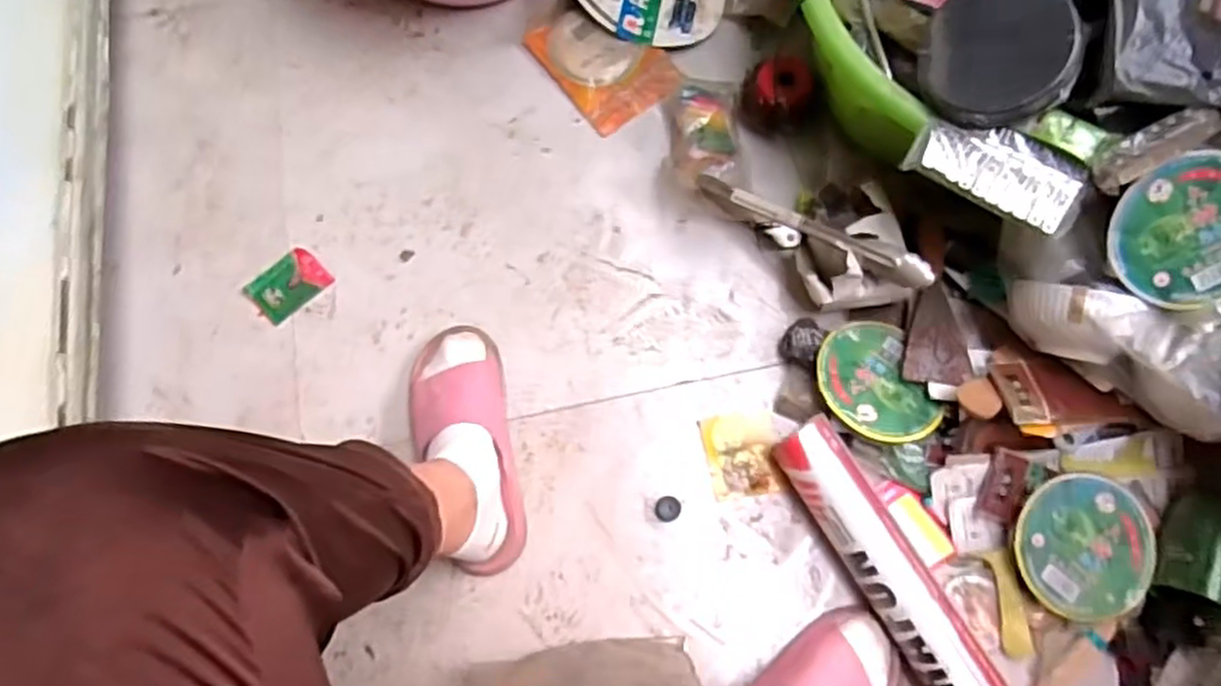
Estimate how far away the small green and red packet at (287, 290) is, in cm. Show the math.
Edge pixels: (257, 309), (319, 261)
True span ≈ 8.7 cm
Apparent span = sqrt((319 - 257)^2 + (309 - 261)^2) = 78 px
Focal length ≈ 750 px
Distance from the camera = focal length * true span / apparent span = 750 * 8.7 / 78 = 83.7 cm
